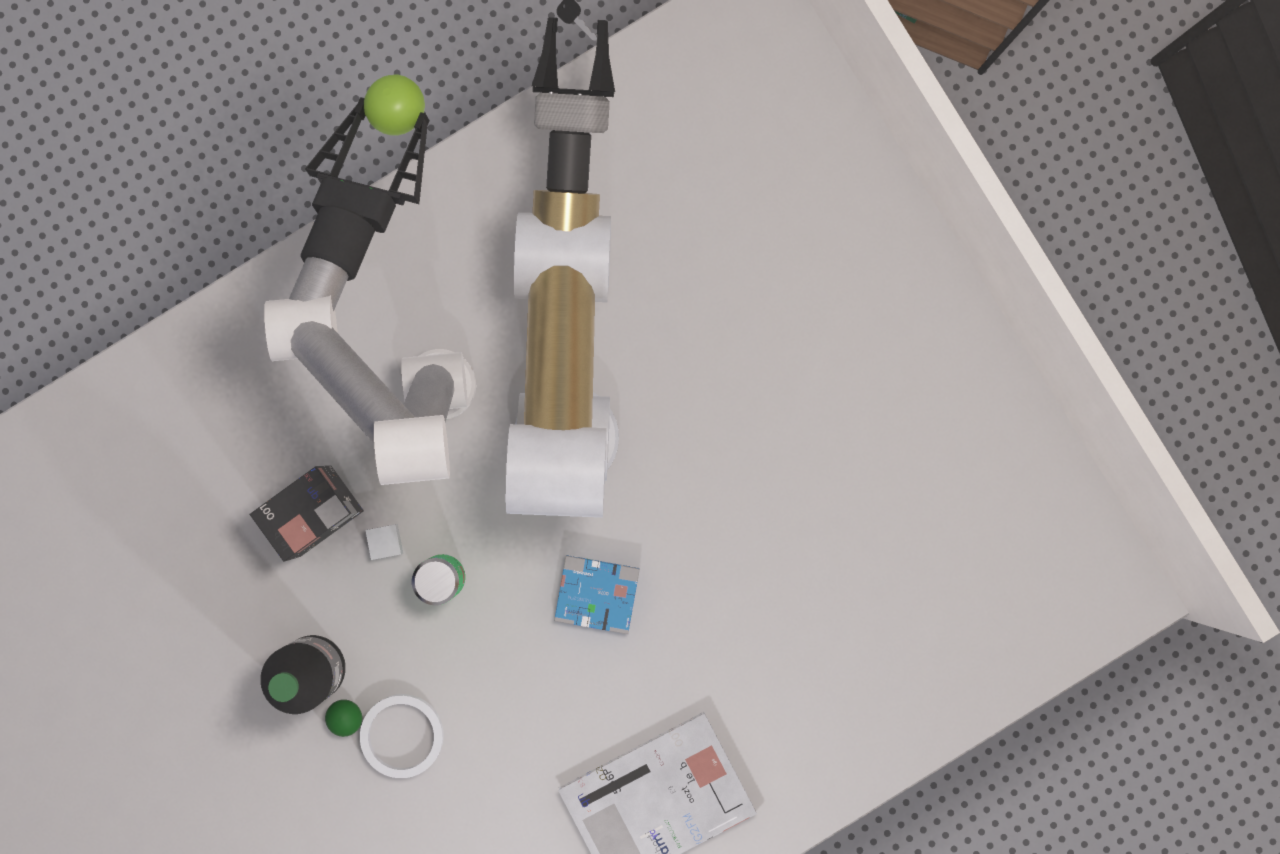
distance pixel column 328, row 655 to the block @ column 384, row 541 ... 0.16 m
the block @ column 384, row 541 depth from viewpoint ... 3.53 m
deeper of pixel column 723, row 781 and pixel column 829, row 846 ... pixel column 829, row 846
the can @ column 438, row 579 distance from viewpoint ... 3.43 m
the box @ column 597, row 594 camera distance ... 3.53 m
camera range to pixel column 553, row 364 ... 3.21 m
